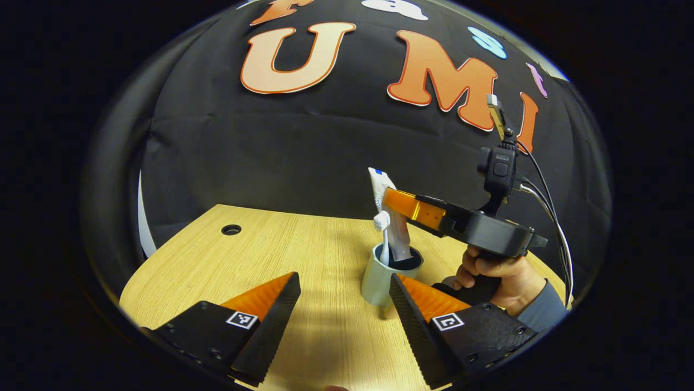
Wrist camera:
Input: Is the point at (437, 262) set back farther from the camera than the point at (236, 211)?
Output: No
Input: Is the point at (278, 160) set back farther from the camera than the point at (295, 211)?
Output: No
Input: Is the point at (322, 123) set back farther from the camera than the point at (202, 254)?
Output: Yes
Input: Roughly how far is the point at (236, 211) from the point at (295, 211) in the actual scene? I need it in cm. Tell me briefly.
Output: Roughly 19.9 cm in a straight line.
